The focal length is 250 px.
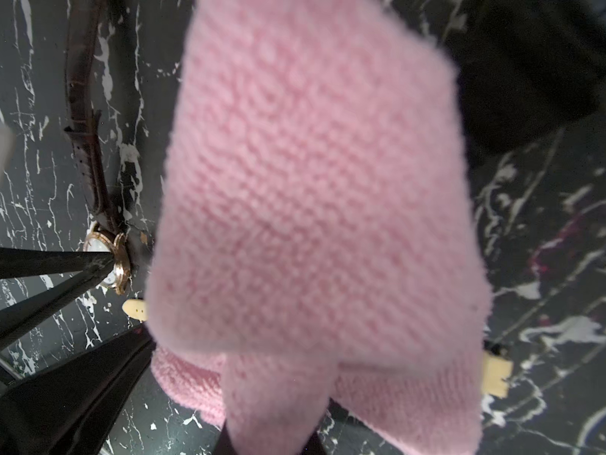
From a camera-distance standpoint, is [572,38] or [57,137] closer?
[572,38]

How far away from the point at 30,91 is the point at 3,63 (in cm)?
3.0

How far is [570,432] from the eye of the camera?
109mm

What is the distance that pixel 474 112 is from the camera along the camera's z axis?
92 mm

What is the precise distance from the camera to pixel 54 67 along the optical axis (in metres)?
0.143

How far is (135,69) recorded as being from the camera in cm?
12.7

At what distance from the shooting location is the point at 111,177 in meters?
0.151

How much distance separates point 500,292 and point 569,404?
4.7 centimetres

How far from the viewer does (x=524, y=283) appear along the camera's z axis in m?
0.100

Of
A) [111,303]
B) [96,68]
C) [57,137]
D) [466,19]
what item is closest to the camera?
[466,19]

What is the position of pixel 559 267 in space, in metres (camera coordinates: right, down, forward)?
(0.085, 0.013, 0.096)

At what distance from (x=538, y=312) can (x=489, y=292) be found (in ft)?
0.057

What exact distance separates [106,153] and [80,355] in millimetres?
123

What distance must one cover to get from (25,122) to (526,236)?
11.66 inches

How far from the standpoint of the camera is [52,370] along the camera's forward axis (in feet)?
0.223

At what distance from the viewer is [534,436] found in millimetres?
113

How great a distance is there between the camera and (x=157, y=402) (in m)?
0.196

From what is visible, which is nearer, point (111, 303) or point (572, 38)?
point (572, 38)

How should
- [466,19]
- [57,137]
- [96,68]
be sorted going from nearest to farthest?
1. [466,19]
2. [96,68]
3. [57,137]

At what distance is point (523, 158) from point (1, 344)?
0.728ft

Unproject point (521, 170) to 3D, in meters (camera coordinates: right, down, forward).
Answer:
(0.070, -0.017, 0.093)

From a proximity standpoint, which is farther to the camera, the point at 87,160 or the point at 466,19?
the point at 87,160

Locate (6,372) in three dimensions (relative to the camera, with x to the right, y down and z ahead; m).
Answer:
(-0.405, 0.185, 0.299)
